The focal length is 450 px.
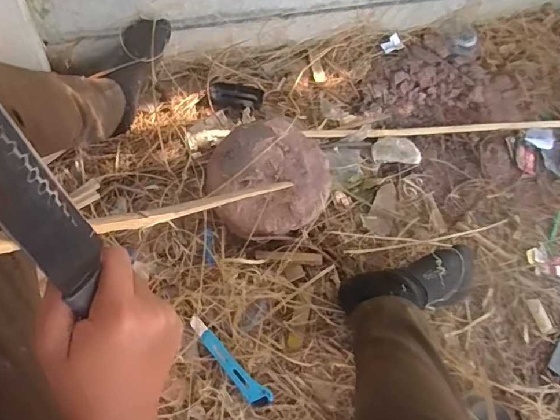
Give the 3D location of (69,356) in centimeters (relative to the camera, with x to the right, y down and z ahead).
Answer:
(-12.8, 8.9, 26.5)

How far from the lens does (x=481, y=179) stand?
3.189 ft

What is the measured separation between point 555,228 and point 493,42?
0.47 meters

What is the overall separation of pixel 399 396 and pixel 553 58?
0.97m

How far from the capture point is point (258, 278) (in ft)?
2.56

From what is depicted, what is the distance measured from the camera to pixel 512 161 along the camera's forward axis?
1.00m

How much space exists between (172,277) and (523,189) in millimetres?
726

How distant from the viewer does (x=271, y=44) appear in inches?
39.57

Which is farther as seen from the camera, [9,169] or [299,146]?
[299,146]

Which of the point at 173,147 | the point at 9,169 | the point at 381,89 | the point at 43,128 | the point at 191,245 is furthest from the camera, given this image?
the point at 381,89

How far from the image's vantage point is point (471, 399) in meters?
0.72

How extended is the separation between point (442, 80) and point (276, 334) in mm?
701

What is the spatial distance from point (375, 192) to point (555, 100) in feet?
1.69

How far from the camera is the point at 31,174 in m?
0.22

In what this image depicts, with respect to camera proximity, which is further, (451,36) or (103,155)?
(451,36)

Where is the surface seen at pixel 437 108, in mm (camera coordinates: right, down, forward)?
(347, -227, 1053)

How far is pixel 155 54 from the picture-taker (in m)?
0.81

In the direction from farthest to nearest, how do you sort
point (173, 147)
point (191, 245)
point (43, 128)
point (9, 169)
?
point (173, 147), point (191, 245), point (43, 128), point (9, 169)

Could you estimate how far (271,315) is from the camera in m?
0.77

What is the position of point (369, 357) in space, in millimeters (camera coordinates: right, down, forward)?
(118, 200, 635)

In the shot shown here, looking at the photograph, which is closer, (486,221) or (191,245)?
(191,245)

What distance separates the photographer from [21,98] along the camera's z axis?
0.58 meters

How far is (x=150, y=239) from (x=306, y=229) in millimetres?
280
